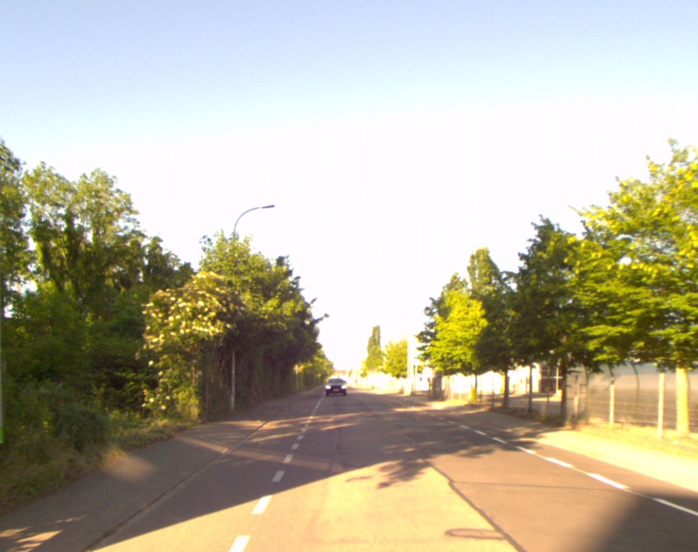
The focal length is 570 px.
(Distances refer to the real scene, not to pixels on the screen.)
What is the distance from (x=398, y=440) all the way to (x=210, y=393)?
7.36 meters

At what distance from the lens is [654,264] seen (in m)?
13.7

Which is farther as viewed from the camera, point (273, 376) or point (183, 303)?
point (273, 376)

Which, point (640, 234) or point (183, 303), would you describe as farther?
point (183, 303)

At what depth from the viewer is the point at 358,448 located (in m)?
12.9

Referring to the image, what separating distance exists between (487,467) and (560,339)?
46.9 feet

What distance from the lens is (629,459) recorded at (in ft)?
40.7

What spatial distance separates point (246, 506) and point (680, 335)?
11057 mm

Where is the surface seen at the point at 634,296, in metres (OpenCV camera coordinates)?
(6.28, 0.53, 12.98)

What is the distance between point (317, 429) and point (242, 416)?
546cm

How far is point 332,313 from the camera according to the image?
128 feet

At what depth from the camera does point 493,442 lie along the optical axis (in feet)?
47.9

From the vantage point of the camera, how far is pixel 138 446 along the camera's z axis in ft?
38.5

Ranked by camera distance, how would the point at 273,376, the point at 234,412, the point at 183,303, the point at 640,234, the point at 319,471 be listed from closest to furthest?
the point at 319,471
the point at 640,234
the point at 183,303
the point at 234,412
the point at 273,376

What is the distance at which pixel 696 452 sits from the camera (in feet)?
40.7

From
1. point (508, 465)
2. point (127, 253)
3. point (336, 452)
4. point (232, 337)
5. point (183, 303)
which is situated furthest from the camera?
point (127, 253)

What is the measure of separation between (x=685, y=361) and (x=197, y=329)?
43.8 ft

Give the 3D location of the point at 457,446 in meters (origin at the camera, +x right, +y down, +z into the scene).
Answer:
(2.63, 4.10, 13.40)

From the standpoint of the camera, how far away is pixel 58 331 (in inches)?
1486

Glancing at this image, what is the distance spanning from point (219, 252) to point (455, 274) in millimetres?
40008

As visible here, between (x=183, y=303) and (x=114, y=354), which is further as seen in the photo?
(x=114, y=354)

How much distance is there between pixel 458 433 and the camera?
16.8 m

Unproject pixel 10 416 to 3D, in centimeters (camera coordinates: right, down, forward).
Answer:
(-479, 198, 775)
